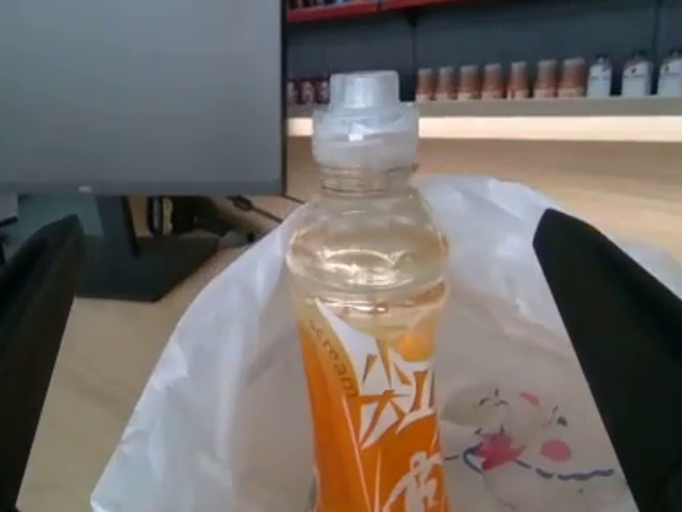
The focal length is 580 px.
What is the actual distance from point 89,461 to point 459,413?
0.25m

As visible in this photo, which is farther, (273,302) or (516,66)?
(516,66)

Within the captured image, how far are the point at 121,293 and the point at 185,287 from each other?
75mm

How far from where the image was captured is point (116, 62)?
59.6 centimetres

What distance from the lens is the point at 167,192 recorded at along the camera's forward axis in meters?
0.64

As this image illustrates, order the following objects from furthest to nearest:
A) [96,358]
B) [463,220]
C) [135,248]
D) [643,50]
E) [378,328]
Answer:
[643,50]
[135,248]
[96,358]
[463,220]
[378,328]

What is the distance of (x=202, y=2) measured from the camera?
57.1 cm

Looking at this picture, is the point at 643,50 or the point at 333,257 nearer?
the point at 333,257

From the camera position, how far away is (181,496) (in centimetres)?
16.7

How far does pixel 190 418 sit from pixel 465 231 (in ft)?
0.68

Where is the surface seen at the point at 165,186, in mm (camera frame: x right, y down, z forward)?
(-199, -78, 634)

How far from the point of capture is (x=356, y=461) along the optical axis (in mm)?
243

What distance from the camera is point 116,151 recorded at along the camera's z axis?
621 mm

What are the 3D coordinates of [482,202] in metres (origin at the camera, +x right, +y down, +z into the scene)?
(0.079, -0.030, 0.343)

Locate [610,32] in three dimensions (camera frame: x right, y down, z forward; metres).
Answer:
(0.781, -0.657, 1.798)

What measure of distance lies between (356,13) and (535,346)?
180.1cm

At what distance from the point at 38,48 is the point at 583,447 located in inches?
25.02

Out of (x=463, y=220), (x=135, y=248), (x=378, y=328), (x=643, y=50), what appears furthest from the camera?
(x=643, y=50)

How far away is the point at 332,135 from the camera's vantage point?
0.22 meters

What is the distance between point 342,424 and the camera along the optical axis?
240 millimetres

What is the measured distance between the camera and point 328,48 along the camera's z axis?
2192 mm

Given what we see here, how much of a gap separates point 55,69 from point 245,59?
21.9 cm
